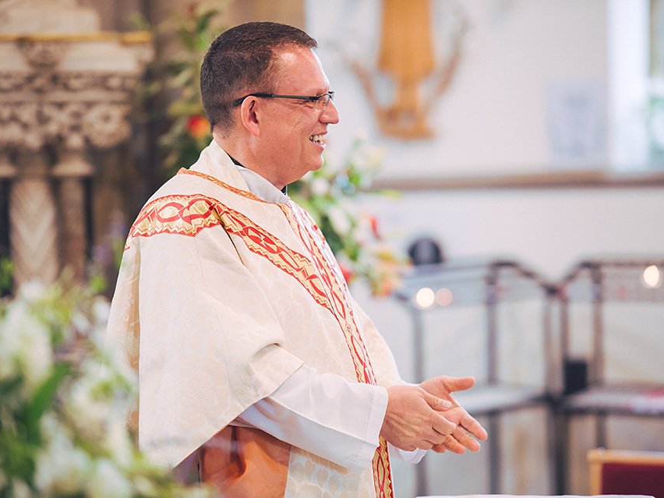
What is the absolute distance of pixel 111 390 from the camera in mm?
1413

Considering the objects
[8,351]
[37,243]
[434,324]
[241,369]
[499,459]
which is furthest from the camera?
[434,324]

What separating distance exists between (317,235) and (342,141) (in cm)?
679

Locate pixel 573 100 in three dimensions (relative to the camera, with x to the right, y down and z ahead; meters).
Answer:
(1.50, -0.93, 9.44)

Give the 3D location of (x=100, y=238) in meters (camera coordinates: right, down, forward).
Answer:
(-1.00, -0.05, 6.56)

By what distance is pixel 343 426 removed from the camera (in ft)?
9.58

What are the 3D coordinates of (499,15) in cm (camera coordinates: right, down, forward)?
(107, -150, 972)

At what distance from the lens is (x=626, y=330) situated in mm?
9191

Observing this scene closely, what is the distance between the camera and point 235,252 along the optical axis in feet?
9.96

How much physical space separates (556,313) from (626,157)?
110cm

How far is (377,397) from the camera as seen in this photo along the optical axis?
298 cm

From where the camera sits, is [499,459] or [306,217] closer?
[306,217]

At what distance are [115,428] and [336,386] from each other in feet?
5.07

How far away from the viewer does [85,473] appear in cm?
128

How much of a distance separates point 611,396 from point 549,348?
36.8 inches

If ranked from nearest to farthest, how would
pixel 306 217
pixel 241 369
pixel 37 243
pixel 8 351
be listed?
pixel 8 351 < pixel 241 369 < pixel 306 217 < pixel 37 243

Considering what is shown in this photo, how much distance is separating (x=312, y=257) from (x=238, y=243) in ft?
1.23

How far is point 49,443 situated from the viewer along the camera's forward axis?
1343 mm

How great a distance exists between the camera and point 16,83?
227 inches

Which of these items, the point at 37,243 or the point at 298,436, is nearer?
the point at 298,436

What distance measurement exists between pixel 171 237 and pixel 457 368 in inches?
269

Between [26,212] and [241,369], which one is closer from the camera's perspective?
[241,369]

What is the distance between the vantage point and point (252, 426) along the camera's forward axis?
3034mm
